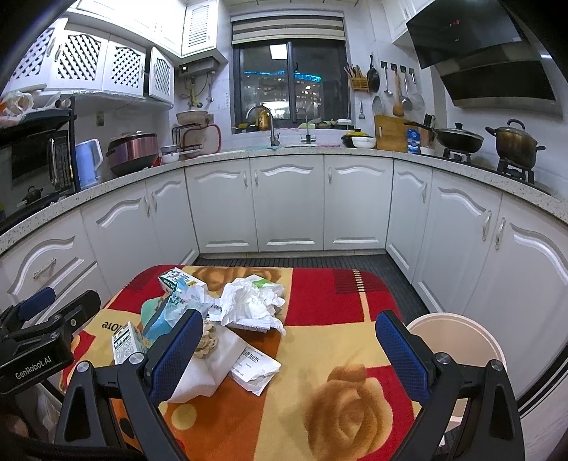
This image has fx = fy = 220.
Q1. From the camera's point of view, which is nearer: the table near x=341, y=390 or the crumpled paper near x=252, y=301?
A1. The table

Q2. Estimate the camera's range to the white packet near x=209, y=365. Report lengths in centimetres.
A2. 20.9 cm

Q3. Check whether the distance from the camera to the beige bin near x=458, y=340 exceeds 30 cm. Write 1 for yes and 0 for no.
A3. 1

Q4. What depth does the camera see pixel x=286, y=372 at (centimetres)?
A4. 24.8 cm

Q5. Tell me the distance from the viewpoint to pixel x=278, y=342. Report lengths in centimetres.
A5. 29.3 cm

